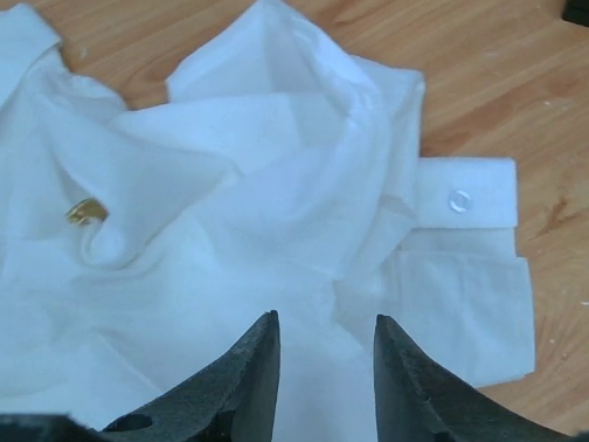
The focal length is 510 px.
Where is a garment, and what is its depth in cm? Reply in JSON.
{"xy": [11, 308], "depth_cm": 21.2}
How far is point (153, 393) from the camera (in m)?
0.207
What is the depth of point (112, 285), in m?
0.206
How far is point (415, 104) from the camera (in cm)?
24.4
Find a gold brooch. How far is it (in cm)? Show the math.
Position in the image: (87, 209)
Edges: (65, 216), (104, 207)
Size in pixels = sqrt((104 - 65)**2 + (216 - 207)**2) = 40 px
True size ~ 1.7 cm
Depth = focal length * true size / size in pixels = 510 * 1.7 / 40 = 21.7 cm
